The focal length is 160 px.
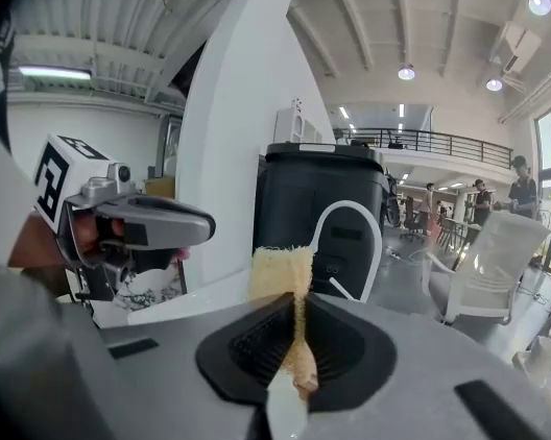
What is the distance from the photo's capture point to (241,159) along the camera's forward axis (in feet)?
1.86

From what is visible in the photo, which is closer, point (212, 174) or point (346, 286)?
point (212, 174)

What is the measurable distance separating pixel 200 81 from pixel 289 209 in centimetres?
63.5

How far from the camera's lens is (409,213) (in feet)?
11.45

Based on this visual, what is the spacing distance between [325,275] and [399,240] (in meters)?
3.82

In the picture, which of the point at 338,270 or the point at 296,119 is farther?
the point at 296,119

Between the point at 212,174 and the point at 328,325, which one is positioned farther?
the point at 212,174

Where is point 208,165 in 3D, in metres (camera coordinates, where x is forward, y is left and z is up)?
(0.476, 0.218, 0.172)

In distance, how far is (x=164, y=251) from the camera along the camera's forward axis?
159mm

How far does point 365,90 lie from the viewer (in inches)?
157.96

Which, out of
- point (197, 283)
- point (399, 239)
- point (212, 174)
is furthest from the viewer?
point (399, 239)

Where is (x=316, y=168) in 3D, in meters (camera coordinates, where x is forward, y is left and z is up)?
(0.583, -0.159, 0.205)

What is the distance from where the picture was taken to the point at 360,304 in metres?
0.08

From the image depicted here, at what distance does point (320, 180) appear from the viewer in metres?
0.58

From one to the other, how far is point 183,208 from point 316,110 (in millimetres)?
3242

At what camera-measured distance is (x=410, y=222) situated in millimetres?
3469

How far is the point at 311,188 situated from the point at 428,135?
22.041 feet

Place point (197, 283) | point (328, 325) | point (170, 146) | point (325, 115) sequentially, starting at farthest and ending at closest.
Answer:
point (325, 115)
point (170, 146)
point (197, 283)
point (328, 325)

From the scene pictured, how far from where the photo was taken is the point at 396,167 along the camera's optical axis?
4.58 m

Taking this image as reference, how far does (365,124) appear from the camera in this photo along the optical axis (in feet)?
16.66

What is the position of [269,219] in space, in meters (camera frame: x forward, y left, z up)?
(0.721, 0.027, 0.002)

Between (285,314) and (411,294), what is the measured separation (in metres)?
2.04

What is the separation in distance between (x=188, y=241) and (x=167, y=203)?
0.296 feet
